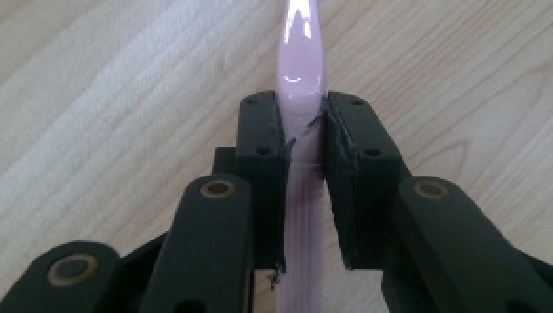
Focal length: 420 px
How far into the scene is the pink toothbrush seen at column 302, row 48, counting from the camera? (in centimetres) That's 10.0 centimetres.
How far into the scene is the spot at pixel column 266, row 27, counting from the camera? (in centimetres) That's 13.2 centimetres.
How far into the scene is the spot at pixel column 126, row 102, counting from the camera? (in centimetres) That's 13.0 centimetres.
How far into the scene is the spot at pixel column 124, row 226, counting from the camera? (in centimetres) That's 13.4 centimetres.
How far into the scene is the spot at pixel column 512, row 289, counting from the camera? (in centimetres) That's 5.5 centimetres.
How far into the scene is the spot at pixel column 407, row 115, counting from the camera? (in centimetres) That's 14.1 centimetres.
